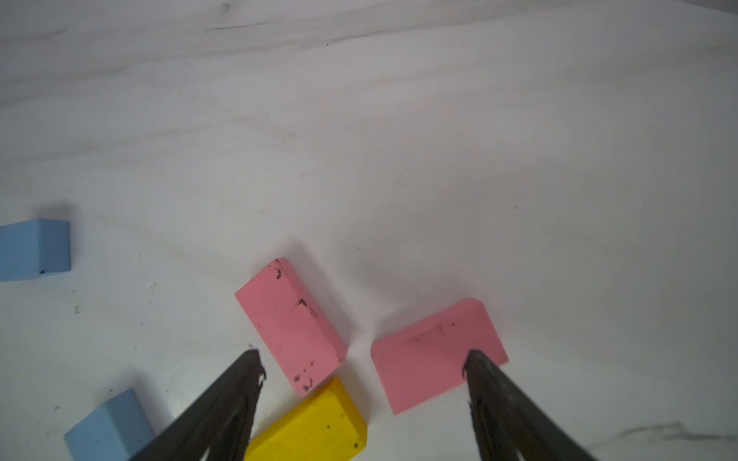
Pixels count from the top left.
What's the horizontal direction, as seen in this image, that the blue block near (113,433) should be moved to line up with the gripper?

right

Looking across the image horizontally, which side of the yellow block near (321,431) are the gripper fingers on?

right

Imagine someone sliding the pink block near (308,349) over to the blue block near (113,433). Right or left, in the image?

left

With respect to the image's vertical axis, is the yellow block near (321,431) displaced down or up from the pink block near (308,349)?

down

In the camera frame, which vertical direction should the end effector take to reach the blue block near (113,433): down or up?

down

